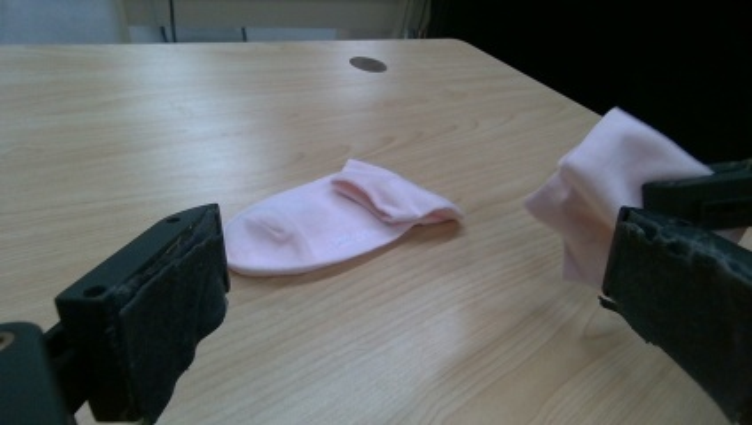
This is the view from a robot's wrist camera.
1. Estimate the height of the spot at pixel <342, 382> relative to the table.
0.0 inches
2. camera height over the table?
6.9 inches
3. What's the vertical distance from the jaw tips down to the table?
3.9 inches
